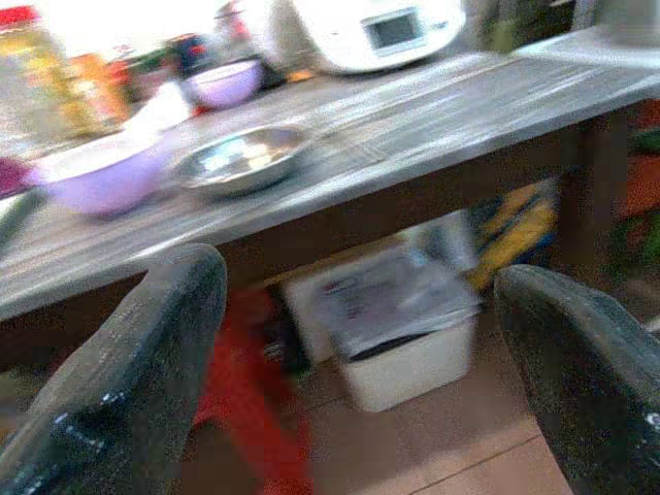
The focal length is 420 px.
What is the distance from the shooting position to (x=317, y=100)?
2.389 feet

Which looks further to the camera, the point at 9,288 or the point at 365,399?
the point at 365,399

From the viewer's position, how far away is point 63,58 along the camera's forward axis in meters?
0.839

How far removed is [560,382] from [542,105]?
1.629 ft

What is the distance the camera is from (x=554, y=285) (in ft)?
0.270

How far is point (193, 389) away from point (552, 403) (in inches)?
2.70

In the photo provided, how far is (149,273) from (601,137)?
58.4 cm

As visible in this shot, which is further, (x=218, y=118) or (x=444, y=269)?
(x=444, y=269)

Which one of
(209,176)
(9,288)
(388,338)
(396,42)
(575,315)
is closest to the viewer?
(575,315)

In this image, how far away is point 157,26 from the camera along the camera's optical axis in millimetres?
865

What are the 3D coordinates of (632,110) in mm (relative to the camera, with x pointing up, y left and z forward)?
(165, -362, 505)

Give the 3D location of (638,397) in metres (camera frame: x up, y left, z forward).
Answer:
(-0.021, -0.042, 0.058)

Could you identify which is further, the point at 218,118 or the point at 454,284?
the point at 454,284

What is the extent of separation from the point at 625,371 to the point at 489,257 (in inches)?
40.31

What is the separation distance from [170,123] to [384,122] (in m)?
0.472

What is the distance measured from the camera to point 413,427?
96.9cm

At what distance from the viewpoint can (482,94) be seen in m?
0.567

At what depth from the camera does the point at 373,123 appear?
55.7 centimetres

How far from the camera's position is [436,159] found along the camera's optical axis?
43.6 cm

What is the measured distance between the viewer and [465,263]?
3.353 ft

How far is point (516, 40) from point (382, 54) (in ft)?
1.475

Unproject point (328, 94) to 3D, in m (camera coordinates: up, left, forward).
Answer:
(0.274, 0.010, 0.753)

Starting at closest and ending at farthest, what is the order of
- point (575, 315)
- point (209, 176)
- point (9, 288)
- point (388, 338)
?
point (575, 315), point (9, 288), point (209, 176), point (388, 338)
